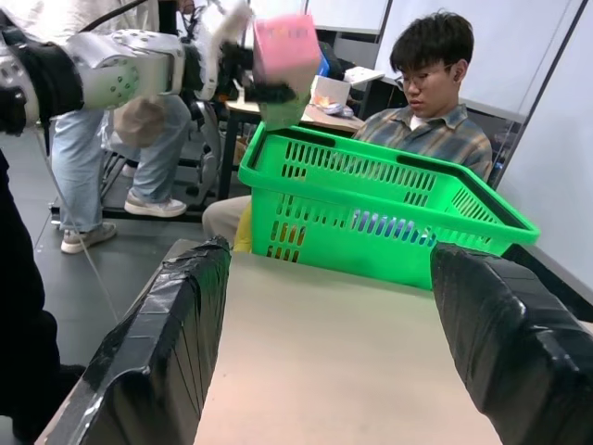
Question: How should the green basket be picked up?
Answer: Grip it by the rim.

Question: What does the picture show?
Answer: A robot arm holds a pink object by a green plastic basket on a table, with a seated man in a plaid shirt behind it and other people nearby.

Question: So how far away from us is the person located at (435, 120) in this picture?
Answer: About 98.8 cm

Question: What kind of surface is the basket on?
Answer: It is on a plain, light-coloured tabletop.

